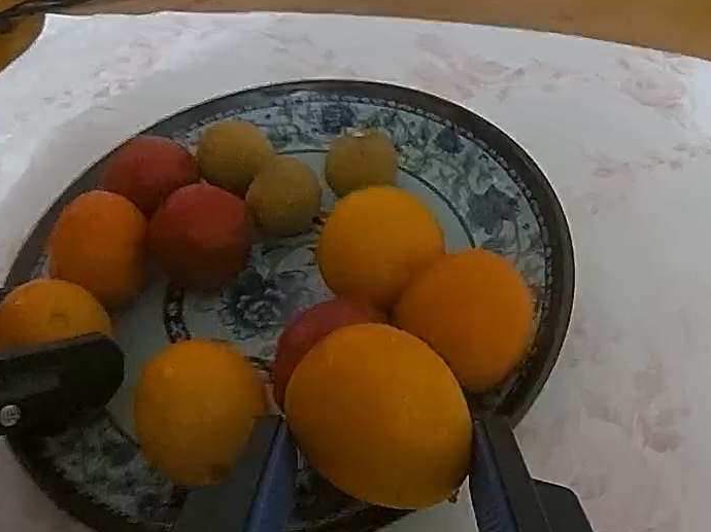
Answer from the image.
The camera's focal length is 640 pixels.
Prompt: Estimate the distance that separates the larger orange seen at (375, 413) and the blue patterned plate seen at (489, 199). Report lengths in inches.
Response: 4.0 in

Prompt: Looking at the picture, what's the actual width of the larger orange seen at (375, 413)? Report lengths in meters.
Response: 0.038 m

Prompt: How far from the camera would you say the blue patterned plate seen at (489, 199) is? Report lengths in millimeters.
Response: 195 mm

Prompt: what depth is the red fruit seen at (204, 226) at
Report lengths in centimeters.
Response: 17.3 cm

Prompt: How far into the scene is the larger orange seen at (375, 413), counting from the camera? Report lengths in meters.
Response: 0.110 m

